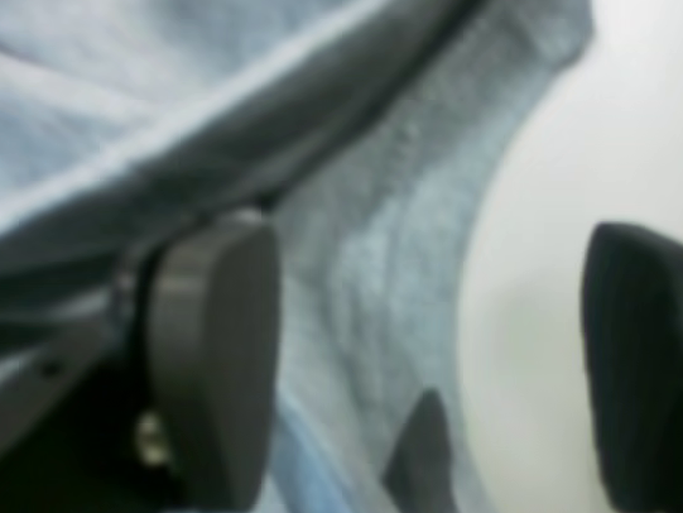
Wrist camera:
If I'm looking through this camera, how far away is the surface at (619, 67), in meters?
roughly 0.164 meters

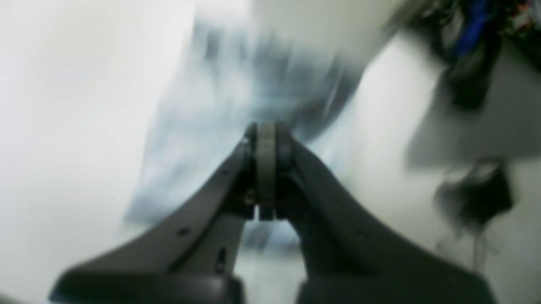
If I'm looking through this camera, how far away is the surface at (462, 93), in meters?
roughly 0.291 meters

